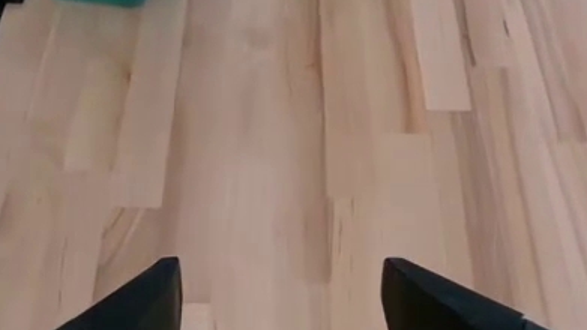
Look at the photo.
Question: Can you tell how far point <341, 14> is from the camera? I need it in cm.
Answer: Roughly 51.6 cm from the viewpoint.

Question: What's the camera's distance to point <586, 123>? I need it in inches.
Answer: 18.4 in or so.

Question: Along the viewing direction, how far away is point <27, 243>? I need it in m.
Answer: I'd say 0.378 m.

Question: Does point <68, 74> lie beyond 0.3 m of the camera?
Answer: Yes

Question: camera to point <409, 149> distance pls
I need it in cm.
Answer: 44.4 cm or so.

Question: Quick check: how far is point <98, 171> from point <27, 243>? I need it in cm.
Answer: I get 8.4 cm.

